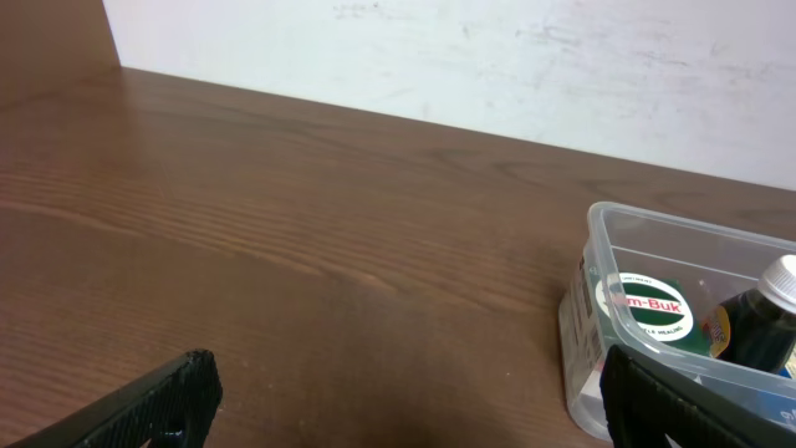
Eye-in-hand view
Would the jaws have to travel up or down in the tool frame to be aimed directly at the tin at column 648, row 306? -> Down
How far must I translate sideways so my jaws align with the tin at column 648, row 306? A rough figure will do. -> Right by 16 cm
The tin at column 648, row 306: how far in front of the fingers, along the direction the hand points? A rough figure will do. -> 13 cm
